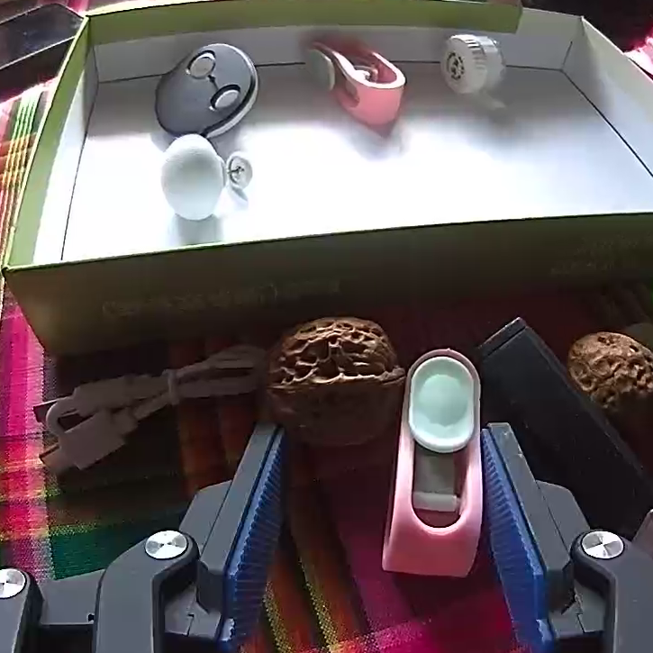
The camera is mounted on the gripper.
<question>Assuming x increases rightward, does the black ridged bar have a smaller x-coordinate than the image's centre pixel?
1: yes
2: no</question>
<answer>2</answer>
<question>Moving the center of a region of interest from the pale mint oval cap @ (441, 403) over to the black ridged bar, is the horizontal move to the right or left?
1: left
2: right</question>
<answer>2</answer>
<question>To push the pale mint oval cap @ (441, 403) toward the wrinkled brown walnut, should I put my hand on the right or left side of the pale mint oval cap @ (441, 403), as seen from the camera?
1: left
2: right</question>
<answer>2</answer>
